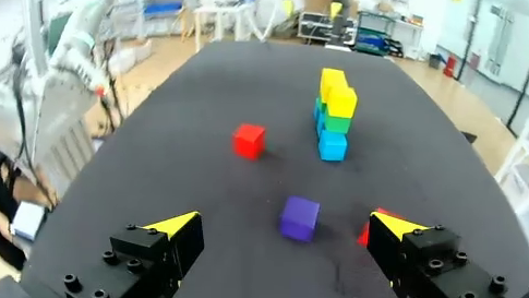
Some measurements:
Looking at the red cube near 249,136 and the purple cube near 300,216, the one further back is the red cube.
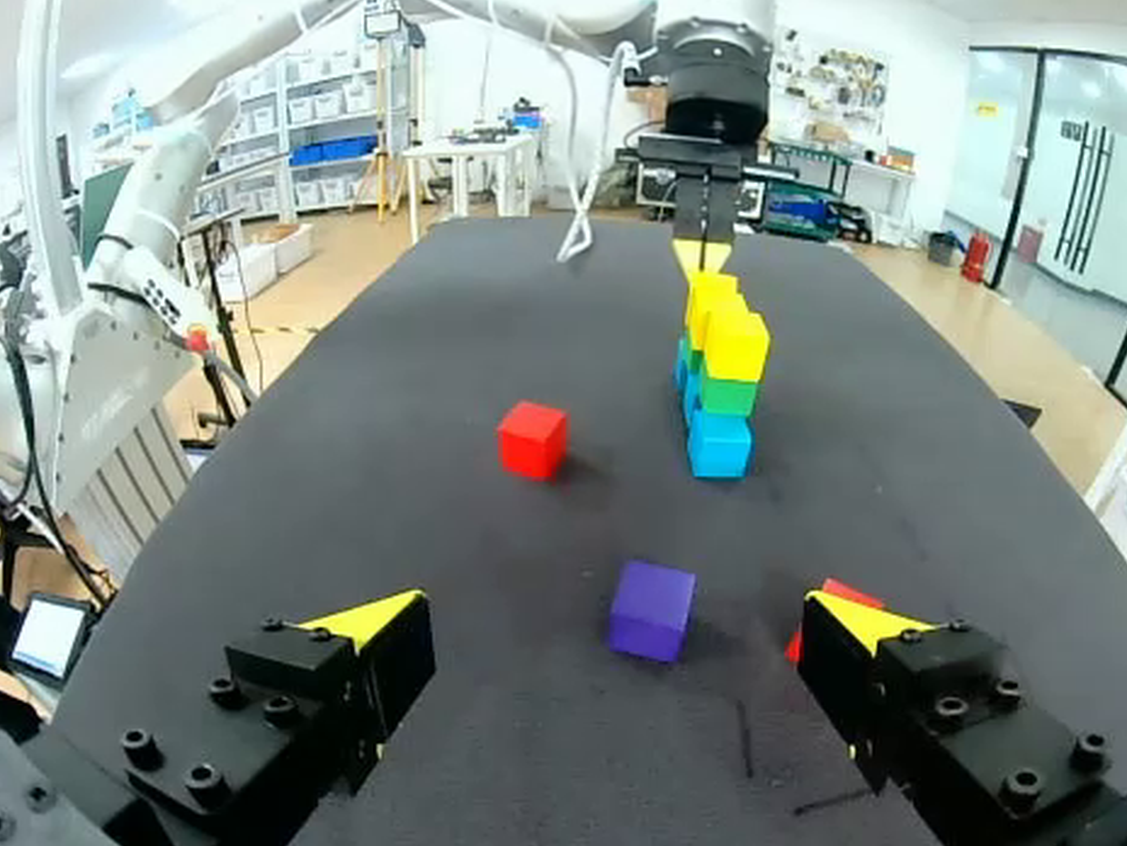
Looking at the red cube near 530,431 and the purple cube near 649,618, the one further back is the red cube.
